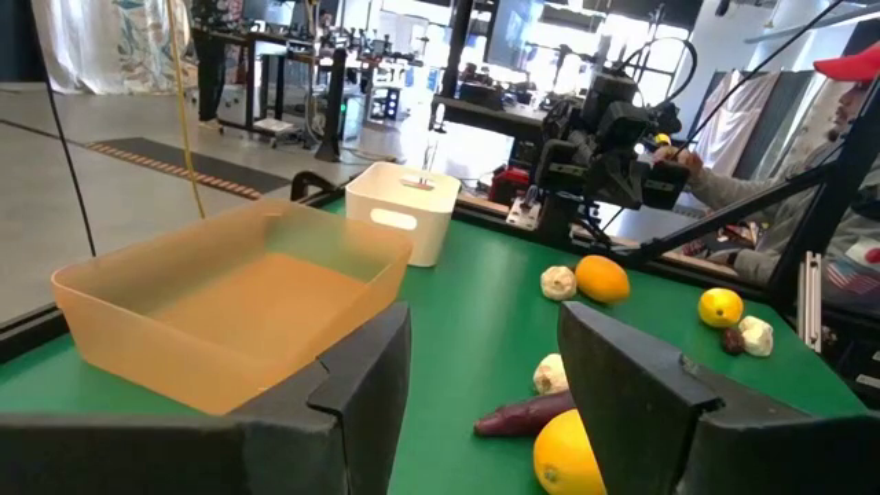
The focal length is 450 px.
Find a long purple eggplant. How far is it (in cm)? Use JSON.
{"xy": [517, 420], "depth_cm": 33.2}
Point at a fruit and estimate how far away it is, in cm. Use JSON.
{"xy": [602, 282], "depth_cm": 57.7}
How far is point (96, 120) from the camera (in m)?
4.146
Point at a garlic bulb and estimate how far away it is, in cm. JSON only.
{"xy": [557, 277], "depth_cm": 56.3}
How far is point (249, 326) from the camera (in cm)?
39.8
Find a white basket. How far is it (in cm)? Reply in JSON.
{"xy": [389, 187], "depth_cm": 72.7}
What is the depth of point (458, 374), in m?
0.399
